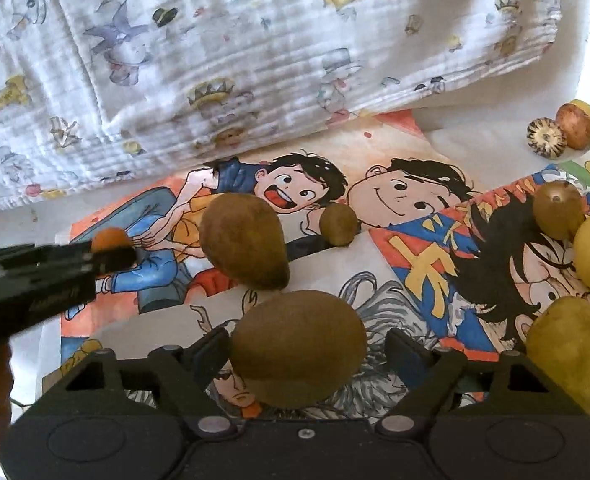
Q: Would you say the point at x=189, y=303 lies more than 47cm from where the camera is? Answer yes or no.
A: no
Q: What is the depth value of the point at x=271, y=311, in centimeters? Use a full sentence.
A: From the viewpoint of this photo, the point at x=271, y=311 is 12.4cm away.
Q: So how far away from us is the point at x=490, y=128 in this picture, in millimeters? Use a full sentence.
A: The point at x=490, y=128 is at a depth of 317mm.
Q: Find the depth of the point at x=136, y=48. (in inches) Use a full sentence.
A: The depth of the point at x=136, y=48 is 6.8in.
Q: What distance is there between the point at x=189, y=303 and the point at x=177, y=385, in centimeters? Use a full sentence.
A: The estimated distance from the point at x=177, y=385 to the point at x=189, y=303 is 13.2cm.
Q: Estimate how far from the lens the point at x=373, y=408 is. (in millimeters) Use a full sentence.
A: The estimated depth of the point at x=373, y=408 from the camera is 135mm.
